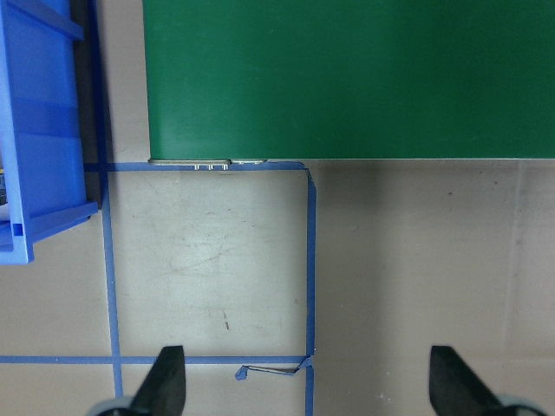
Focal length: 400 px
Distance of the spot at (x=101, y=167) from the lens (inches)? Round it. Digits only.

18

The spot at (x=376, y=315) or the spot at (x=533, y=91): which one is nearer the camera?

spot at (x=533, y=91)

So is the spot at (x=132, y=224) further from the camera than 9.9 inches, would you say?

Yes

